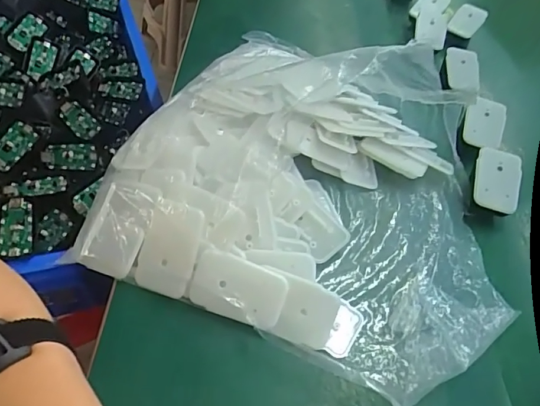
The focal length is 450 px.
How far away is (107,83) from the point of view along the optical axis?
0.649 m

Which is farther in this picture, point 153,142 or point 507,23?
point 507,23

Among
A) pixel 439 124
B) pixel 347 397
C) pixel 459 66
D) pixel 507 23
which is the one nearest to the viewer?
pixel 347 397

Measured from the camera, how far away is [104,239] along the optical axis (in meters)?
0.357

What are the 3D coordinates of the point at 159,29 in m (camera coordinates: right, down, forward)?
(-0.371, -0.578, 1.495)

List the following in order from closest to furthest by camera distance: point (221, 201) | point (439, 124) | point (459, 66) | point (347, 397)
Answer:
point (347, 397) → point (221, 201) → point (439, 124) → point (459, 66)

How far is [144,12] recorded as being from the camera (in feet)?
5.238

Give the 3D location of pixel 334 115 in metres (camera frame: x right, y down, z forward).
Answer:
(0.064, -0.088, 0.449)

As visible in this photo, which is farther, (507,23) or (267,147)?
(507,23)

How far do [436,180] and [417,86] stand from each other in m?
0.095

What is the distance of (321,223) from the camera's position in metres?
0.387

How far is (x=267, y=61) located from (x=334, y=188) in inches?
5.56

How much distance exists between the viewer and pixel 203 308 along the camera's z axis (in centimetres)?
33.3

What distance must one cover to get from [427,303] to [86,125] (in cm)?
46.4

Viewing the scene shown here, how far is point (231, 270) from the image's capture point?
32.8 centimetres

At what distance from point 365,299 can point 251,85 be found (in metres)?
0.223

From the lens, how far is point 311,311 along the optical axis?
331mm

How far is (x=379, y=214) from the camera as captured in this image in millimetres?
415

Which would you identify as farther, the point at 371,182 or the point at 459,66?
the point at 459,66

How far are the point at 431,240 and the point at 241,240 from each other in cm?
17.3

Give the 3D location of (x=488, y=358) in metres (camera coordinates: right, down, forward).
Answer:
(0.159, 0.113, 0.325)

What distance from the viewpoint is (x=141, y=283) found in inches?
13.35

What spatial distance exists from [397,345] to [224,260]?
14.3cm
